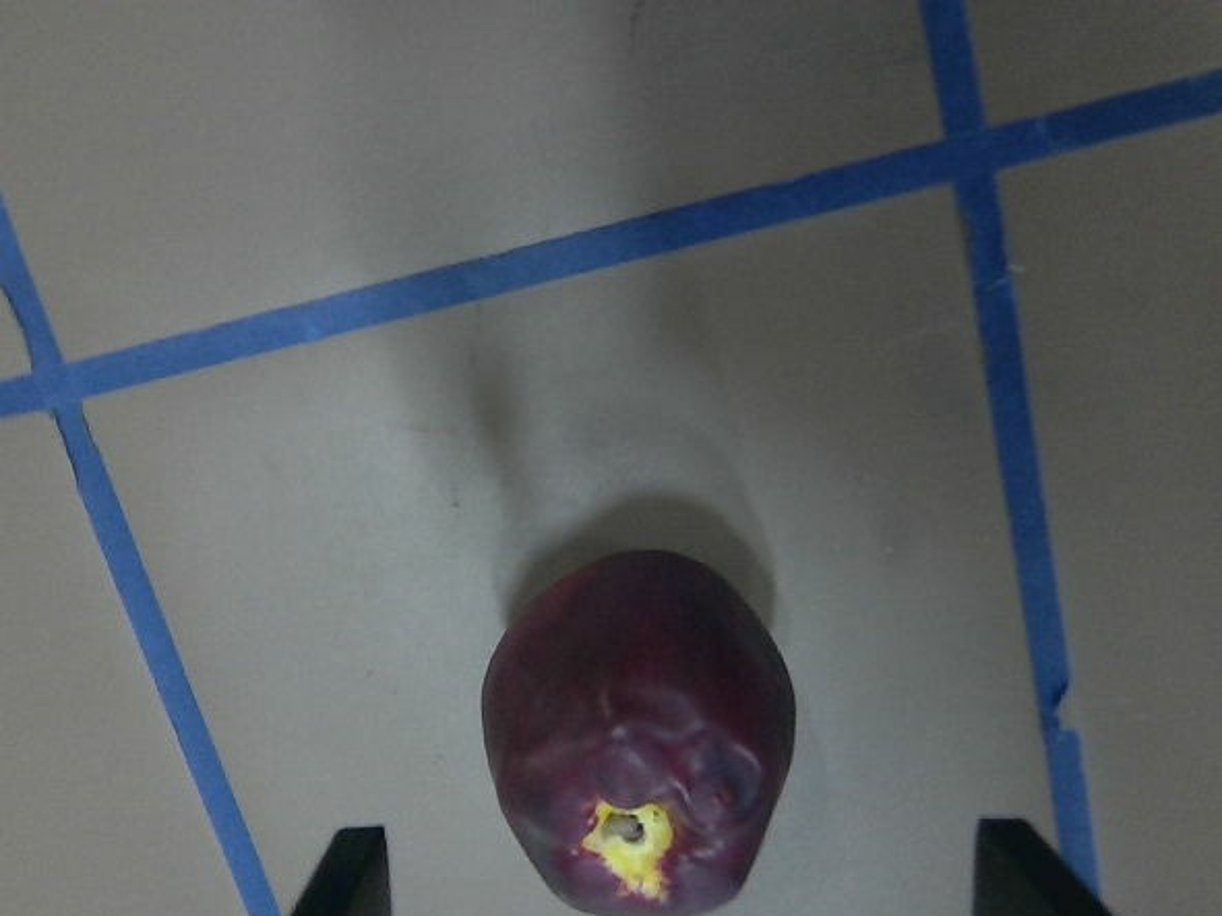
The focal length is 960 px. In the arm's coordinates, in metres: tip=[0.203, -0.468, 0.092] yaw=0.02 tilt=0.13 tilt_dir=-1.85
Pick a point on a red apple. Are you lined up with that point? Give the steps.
Red apple: pixel (639, 691)
Spot straight below the gripper: (669, 738)
Gap right in the image ≈ -0.006 m
Gap up in the image ≈ 0.008 m
Image right, in the arm's axes = (cos(yaw), sin(yaw)) = (cos(0.02), sin(0.02)) = (1.000, 0.020)
Image up, in the arm's axes = (-sin(yaw), cos(yaw)) = (-0.020, 1.000)
Move = gap right × image right + gap up × image up = -0.006 × (1.000, 0.020) + 0.008 × (-0.020, 1.000) = (-0.006, 0.008) m
Goal = tip + move = (0.203, -0.468) + (-0.006, 0.008) = (0.197, -0.460) m
Distance to move = √((-0.006)² + 0.008²) = 0.010 m
Lined up (within 0.02 m)? 0.010 < 0.02, so yes
